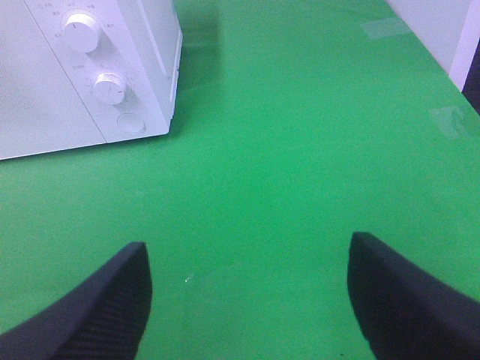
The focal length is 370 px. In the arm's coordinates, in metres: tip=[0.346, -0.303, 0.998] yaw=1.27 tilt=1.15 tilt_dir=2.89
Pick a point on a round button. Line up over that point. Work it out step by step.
Round button: pixel (82, 31)
Going straight down, the gripper lands: below the picture
Error right in the picture ≈ -0.166 m
Error up in the picture ≈ 0.316 m
Picture right, in the arm's axes = (cos(yaw), sin(yaw)) = (cos(1.27), sin(1.27)) = (0.296, 0.955)
Picture up, in the arm's axes = (-sin(yaw), cos(yaw)) = (-0.955, 0.296)
Move = error right × picture right + error up × picture up = -0.166 × (0.296, 0.955) + 0.316 × (-0.955, 0.296) = (-0.351, -0.065) m
Target = tip + move = (0.346, -0.303) + (-0.351, -0.065) = (-0.005, -0.368) m
Distance to move = √((-0.351)² + (-0.065)²) = 0.357 m
Already lined up (within 0.02 m)? 0.357 ≥ 0.02, so no
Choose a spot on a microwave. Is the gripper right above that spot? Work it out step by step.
Microwave: pixel (88, 67)
Going straight down, the gripper lands: below the picture
Error right in the picture ≈ -0.182 m
Error up in the picture ≈ 0.331 m
Picture right, in the arm's axes = (cos(yaw), sin(yaw)) = (cos(1.27), sin(1.27)) = (0.296, 0.955)
Picture up, in the arm's axes = (-sin(yaw), cos(yaw)) = (-0.955, 0.296)
Move = error right × picture right + error up × picture up = -0.182 × (0.296, 0.955) + 0.331 × (-0.955, 0.296) = (-0.370, -0.076) m
Target = tip + move = (0.346, -0.303) + (-0.370, -0.076) = (-0.024, -0.379) m
Distance to move = √((-0.370)² + (-0.076)²) = 0.378 m
Lined up (within 0.02 m)? 0.378 ≥ 0.02, so no
